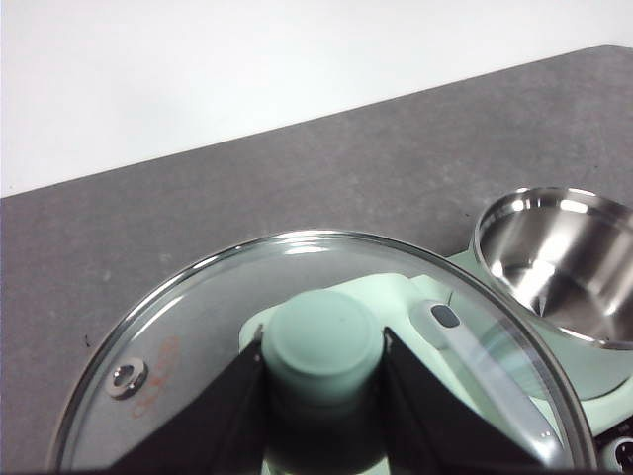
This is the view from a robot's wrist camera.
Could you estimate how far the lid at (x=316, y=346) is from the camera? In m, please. Approx. 0.10 metres.
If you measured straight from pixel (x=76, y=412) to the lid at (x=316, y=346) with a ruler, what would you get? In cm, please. Approx. 9 centimetres.
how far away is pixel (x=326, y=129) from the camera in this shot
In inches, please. Approx. 28 inches.
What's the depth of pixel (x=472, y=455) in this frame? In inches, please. Approx. 3 inches.
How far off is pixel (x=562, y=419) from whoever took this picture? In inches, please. Approx. 5 inches.
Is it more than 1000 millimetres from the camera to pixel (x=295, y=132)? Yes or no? No.
